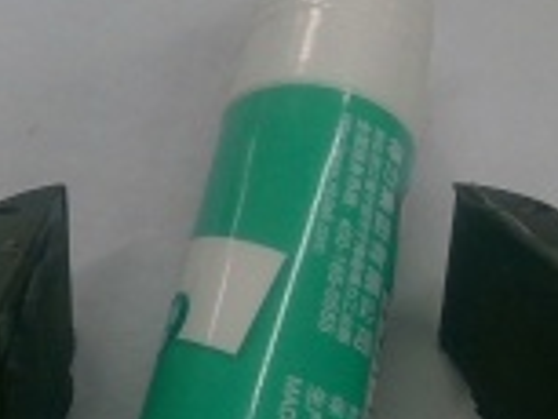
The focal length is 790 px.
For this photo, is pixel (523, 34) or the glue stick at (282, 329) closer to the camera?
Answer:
glue stick at (282, 329)
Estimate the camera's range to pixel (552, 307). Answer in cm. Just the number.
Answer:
7.7
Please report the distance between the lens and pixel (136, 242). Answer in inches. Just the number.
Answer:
4.4
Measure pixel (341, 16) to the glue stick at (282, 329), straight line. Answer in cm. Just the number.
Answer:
4.4
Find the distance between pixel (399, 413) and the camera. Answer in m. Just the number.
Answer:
0.105
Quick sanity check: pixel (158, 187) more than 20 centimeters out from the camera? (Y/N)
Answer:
N
